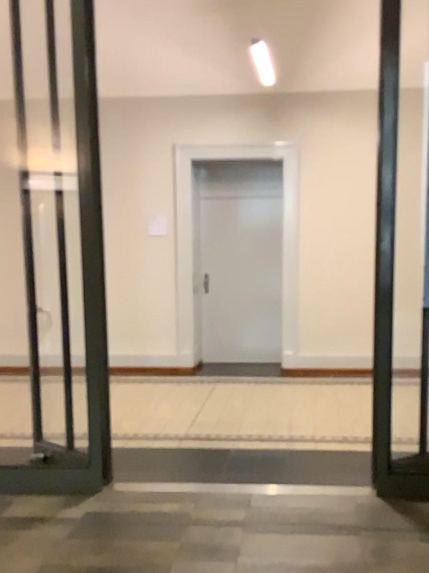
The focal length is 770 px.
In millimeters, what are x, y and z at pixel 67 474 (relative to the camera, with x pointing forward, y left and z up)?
(4740, 907, -1158)

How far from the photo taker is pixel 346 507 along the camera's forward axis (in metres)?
4.23

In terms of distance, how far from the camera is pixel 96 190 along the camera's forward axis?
456 centimetres

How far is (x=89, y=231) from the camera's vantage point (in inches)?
181

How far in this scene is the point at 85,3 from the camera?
4468 millimetres

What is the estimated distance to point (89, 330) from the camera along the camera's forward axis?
4558 millimetres

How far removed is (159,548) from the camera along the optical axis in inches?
147

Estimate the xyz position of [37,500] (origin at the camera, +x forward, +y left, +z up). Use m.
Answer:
(4.44, 1.02, -1.24)

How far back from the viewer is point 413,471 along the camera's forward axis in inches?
180

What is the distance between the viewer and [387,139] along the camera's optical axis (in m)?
4.39

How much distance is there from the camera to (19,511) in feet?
14.1
